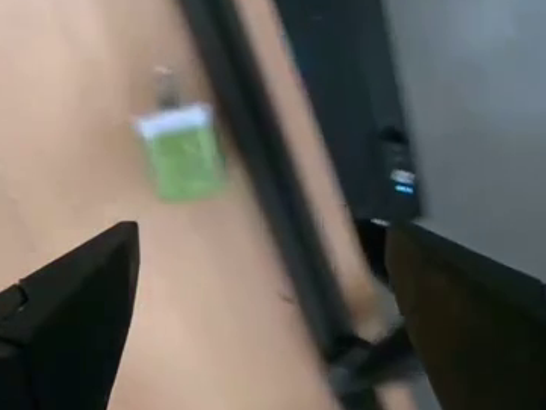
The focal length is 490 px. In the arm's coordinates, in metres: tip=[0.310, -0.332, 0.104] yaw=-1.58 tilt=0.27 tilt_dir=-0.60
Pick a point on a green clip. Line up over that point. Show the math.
Green clip: at (182, 150)
Spot straight below the gripper: (215, 175)
Offset right in the image ≈ -0.014 m
Offset up in the image ≈ 0.011 m
Image right, in the arm's axes = (cos(yaw), sin(yaw)) = (cos(-1.58), sin(-1.58)) = (-0.009, -1.000)
Image up, in the arm's axes = (-sin(yaw), cos(yaw)) = (1.000, -0.009)
Move = offset right × image right + offset up × image up = -0.014 × (-0.009, -1.000) + 0.011 × (1.000, -0.009) = (0.011, 0.014) m
Target = tip + move = (0.310, -0.332) + (0.011, 0.014) = (0.321, -0.318) m
Distance to move = √(0.011² + 0.014²) = 0.018 m
Lined up before moving (within 0.02 m)? 0.018 < 0.02, so yes
